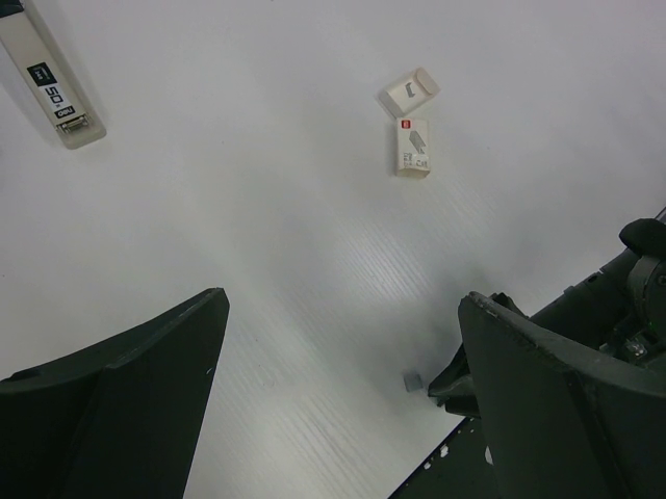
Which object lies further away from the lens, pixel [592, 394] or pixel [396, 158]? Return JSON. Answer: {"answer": "pixel [396, 158]"}
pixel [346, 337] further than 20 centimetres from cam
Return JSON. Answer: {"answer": true}
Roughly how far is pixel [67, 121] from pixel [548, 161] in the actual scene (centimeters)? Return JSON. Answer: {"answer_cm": 43.9}
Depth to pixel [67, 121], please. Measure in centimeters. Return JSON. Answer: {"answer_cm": 29.9}
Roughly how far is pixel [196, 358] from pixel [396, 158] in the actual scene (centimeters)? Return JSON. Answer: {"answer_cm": 30.3}
